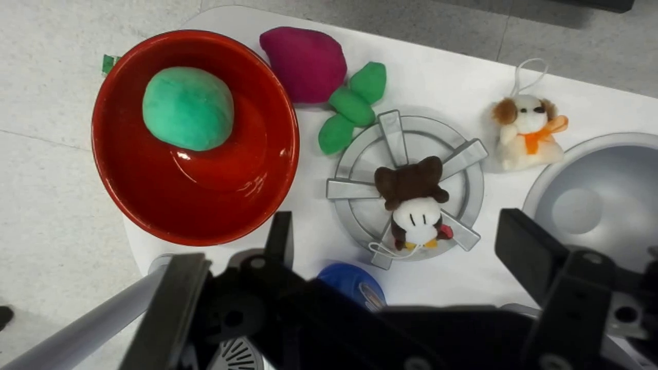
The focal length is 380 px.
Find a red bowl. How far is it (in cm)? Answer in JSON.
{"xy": [247, 205], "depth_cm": 35.2}
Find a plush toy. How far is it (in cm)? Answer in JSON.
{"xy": [416, 205], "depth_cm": 30.5}
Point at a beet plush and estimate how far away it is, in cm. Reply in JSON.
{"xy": [308, 63], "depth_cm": 32.8}
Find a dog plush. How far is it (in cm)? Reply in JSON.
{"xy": [529, 135], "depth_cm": 31.4}
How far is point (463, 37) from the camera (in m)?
0.770
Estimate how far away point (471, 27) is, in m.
0.765
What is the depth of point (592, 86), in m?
0.334
